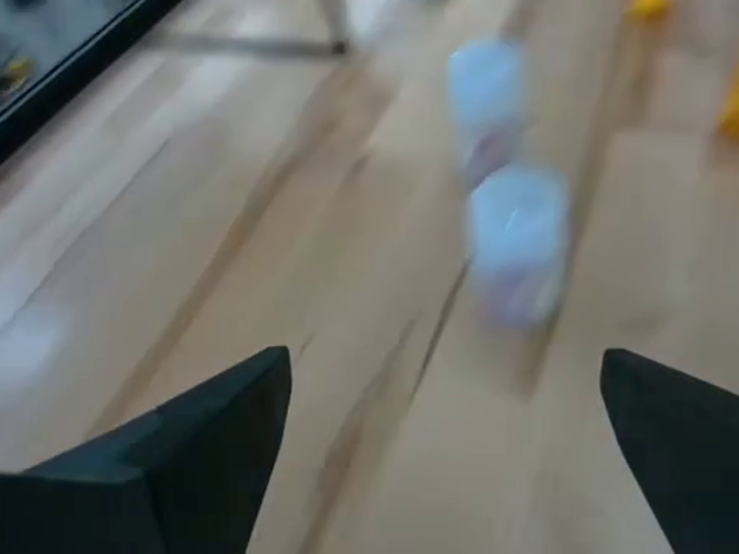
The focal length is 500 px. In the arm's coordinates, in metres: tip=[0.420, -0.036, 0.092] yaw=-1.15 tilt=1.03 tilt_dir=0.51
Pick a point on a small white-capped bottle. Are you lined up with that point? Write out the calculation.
Small white-capped bottle: pixel (485, 70)
Spot straight below the gripper: (465, 485)
Offset right in the image ≈ 0.024 m
Offset up in the image ≈ 0.151 m
Image right, in the arm's axes = (cos(yaw), sin(yaw)) = (cos(-1.15), sin(-1.15)) = (0.408, -0.913)
Image up, in the arm's axes = (-sin(yaw), cos(yaw)) = (0.913, 0.408)
Move = offset right × image right + offset up × image up = 0.024 × (0.408, -0.913) + 0.151 × (0.913, 0.408) = (0.148, 0.040) m
New position = tip + move = (0.420, -0.036) + (0.148, 0.040) = (0.568, 0.004) m
Length of the move = √(0.148² + 0.040²) = 0.153 m
Lined up (within 0.02 m)? 0.153 ≥ 0.02, so no
